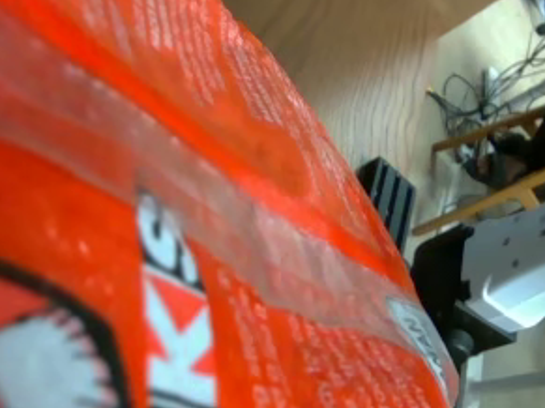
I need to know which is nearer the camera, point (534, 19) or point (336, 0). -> Point (336, 0)
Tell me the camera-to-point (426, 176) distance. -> Around 2.31 m
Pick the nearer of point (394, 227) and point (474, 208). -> Point (394, 227)
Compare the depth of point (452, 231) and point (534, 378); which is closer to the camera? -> Point (452, 231)
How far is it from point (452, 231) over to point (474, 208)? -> Around 1.63 m
